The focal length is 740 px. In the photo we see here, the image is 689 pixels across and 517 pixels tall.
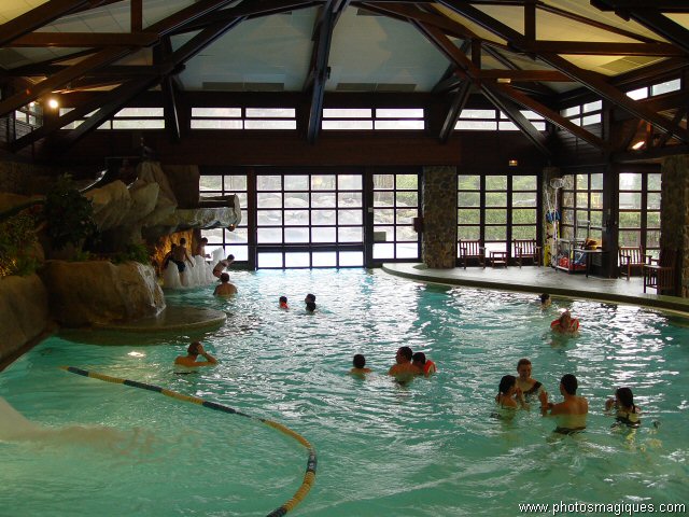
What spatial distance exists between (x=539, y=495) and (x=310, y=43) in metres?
15.5

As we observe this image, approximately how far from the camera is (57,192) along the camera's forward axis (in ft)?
42.0

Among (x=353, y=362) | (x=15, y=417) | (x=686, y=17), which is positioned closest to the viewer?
(x=15, y=417)

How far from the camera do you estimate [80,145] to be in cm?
2103

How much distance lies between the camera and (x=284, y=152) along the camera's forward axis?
2208 cm

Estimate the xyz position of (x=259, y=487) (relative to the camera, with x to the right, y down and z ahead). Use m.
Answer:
(-0.75, 2.04, 6.56)

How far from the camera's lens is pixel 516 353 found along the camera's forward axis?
11.5 m

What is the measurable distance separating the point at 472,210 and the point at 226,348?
1345cm

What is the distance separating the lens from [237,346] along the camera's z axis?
11969 millimetres

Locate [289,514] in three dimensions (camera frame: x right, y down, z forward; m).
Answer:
(-0.45, 2.07, 5.96)

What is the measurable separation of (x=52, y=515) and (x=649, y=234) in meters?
17.9

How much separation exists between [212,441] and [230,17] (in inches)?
450

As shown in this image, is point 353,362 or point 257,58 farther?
point 257,58

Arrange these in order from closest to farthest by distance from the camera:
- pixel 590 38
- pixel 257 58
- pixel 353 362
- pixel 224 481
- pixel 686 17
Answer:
pixel 224 481 → pixel 353 362 → pixel 686 17 → pixel 590 38 → pixel 257 58

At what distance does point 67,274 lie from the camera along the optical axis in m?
12.4

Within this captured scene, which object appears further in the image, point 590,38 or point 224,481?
point 590,38

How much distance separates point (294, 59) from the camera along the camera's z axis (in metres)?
20.3

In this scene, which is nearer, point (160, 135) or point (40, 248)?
point (40, 248)

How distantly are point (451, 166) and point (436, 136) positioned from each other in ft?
3.41

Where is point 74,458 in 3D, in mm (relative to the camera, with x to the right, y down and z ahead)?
(-2622, 1942, 7156)

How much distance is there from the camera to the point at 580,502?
20.0 feet

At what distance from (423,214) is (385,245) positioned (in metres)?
1.58

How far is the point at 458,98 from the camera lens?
2052cm
